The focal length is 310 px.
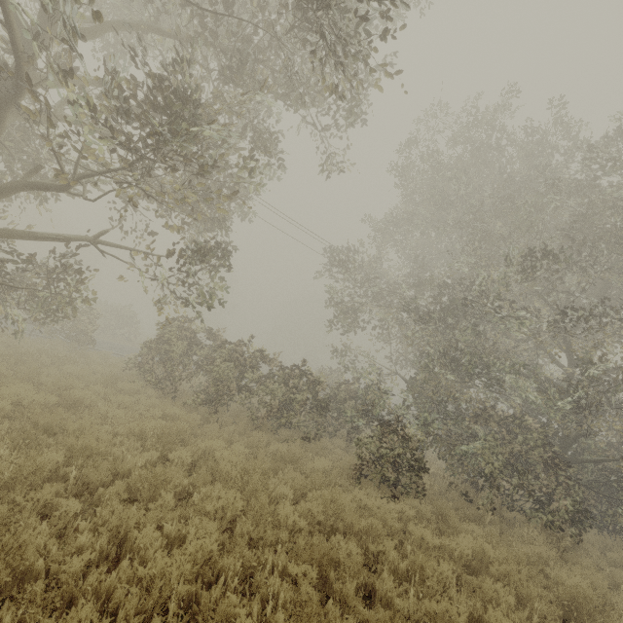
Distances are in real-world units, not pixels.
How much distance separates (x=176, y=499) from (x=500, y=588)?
236 inches

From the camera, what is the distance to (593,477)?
9.81 metres

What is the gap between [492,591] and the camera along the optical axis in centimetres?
503

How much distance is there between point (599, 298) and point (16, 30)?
15212 millimetres

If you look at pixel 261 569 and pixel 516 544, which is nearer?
pixel 261 569

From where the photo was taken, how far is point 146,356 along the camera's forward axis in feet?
43.9

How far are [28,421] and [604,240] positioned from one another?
15.1 meters

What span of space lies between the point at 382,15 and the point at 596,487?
1395cm

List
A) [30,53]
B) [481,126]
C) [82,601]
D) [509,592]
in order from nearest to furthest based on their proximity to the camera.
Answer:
[82,601] → [509,592] → [30,53] → [481,126]

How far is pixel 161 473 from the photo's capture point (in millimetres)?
5367

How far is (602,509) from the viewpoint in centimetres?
1114

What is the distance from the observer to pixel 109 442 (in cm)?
642

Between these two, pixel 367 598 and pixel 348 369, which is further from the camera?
pixel 348 369

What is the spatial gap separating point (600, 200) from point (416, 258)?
7317mm

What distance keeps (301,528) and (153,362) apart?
1074cm

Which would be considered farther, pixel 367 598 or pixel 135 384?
pixel 135 384

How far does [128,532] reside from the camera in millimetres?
3982

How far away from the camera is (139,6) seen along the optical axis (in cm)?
1003

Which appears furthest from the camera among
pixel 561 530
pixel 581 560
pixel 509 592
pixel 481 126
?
pixel 481 126

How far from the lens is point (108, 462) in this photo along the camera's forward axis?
574 cm

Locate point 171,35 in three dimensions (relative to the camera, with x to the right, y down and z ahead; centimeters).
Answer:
(-330, -653, 737)

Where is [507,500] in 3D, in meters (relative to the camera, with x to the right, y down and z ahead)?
(6.34, 6.12, 10.06)

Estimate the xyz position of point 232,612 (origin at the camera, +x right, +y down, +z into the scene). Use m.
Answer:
(-0.84, 3.18, 3.29)
